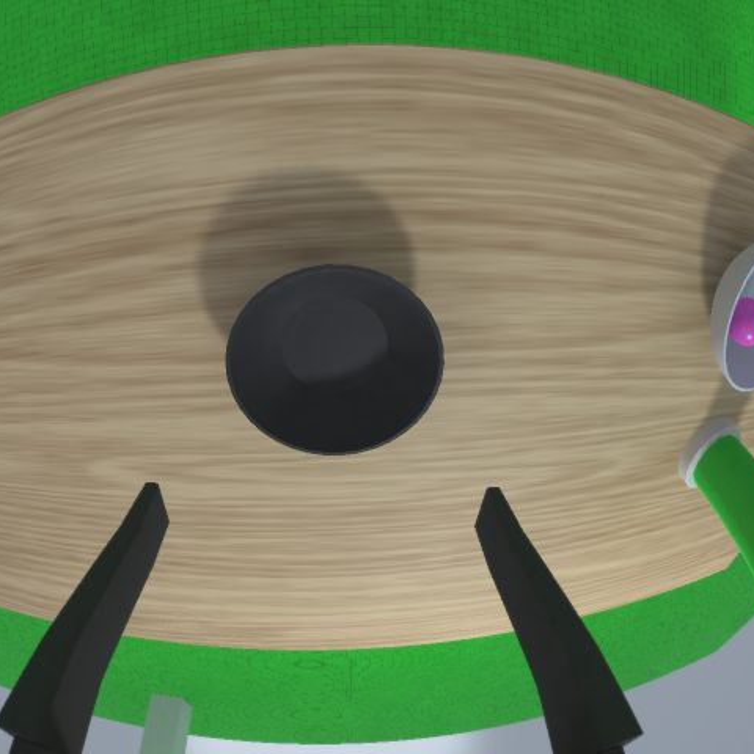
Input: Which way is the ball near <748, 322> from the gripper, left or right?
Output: Right.
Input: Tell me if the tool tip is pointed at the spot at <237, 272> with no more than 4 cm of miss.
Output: No
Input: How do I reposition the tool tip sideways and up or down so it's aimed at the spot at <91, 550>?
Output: 27.4 cm to the left and 28.8 cm down should do it.
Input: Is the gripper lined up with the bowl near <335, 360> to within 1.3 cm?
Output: No
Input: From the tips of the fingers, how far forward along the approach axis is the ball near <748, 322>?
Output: 13.7 cm in the pointing direction.
